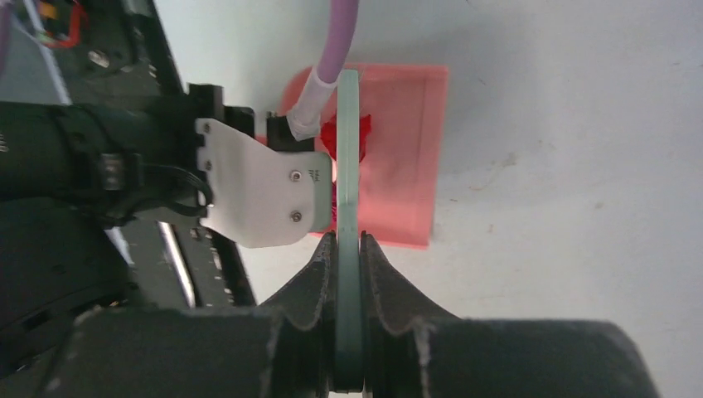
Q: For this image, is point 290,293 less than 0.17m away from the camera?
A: yes
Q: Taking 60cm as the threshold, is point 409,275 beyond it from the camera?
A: no
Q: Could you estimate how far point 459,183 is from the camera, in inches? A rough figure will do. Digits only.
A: 11
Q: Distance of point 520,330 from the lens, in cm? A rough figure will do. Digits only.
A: 3
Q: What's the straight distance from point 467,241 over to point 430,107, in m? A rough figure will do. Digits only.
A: 0.11
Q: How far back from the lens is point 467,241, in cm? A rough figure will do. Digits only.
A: 29
